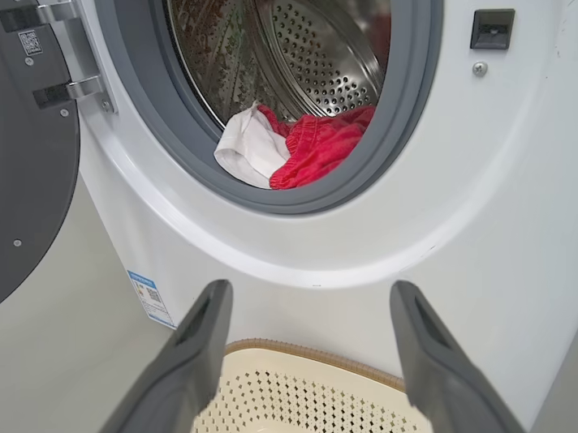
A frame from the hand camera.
Prompt: Point (x=262, y=182) closer than point (x=179, y=345)? Yes or no?
Response: No

Prompt: What depth does the camera see point (x=28, y=355) at?
Response: The camera is 67.1 centimetres from point (x=28, y=355).

Prompt: For this photo, is point (x=137, y=190) or point (x=453, y=266) closer to the camera?
Response: Closer: point (x=453, y=266)

